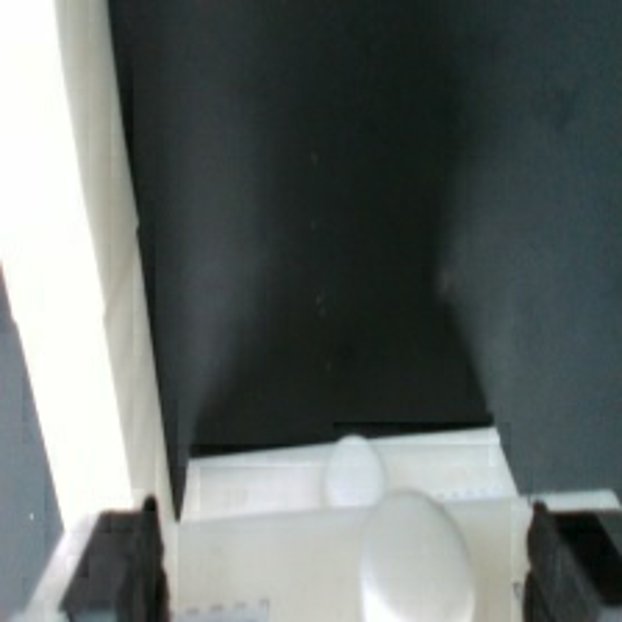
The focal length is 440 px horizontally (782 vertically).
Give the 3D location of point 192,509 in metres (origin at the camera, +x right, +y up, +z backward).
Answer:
(-0.042, -0.040, -0.153)

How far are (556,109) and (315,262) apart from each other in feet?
0.25

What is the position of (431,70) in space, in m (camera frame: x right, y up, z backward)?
(0.033, 0.038, -0.126)

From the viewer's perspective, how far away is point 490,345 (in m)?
0.15

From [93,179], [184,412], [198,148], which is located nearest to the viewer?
[93,179]

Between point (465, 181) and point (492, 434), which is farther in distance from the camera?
point (492, 434)

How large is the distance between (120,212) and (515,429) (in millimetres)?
141

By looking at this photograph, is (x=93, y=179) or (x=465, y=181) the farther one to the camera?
(x=465, y=181)

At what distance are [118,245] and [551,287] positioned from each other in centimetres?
13.6

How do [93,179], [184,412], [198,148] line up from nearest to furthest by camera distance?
1. [93,179]
2. [198,148]
3. [184,412]

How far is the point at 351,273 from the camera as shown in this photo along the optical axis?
5.59 inches

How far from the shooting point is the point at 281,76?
0.405ft

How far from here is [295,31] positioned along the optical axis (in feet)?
0.40

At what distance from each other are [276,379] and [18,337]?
8.2 centimetres

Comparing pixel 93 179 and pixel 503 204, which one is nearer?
pixel 93 179

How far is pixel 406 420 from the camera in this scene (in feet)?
0.53

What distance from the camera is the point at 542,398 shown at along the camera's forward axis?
0.16 m

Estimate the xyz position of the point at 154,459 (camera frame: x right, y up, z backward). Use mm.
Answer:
(-53, -28, -144)

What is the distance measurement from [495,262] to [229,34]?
9.3 centimetres

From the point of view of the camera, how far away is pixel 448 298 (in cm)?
14.7

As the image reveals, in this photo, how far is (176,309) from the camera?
0.14m

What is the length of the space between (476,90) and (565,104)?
0.091 ft

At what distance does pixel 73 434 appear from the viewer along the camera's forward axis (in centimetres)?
11.6
